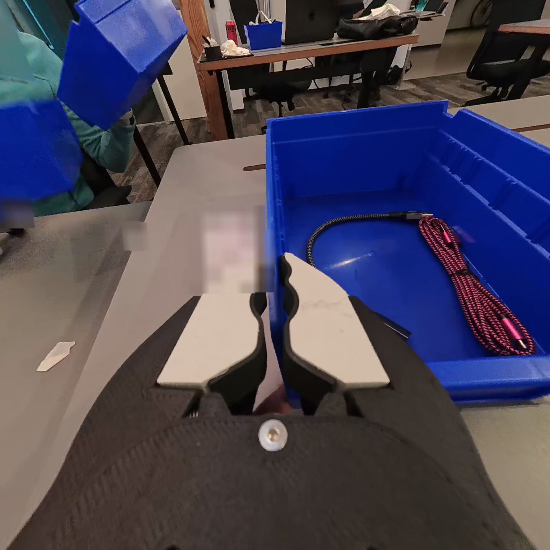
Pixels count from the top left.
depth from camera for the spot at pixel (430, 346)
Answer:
Close to 189 mm.
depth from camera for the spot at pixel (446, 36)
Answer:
Close to 4290 mm.
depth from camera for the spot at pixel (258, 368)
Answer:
Close to 74 mm.
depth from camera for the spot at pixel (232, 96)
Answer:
Close to 3305 mm.
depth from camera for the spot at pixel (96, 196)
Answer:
Close to 818 mm.
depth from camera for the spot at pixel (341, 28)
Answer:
Close to 1417 mm.
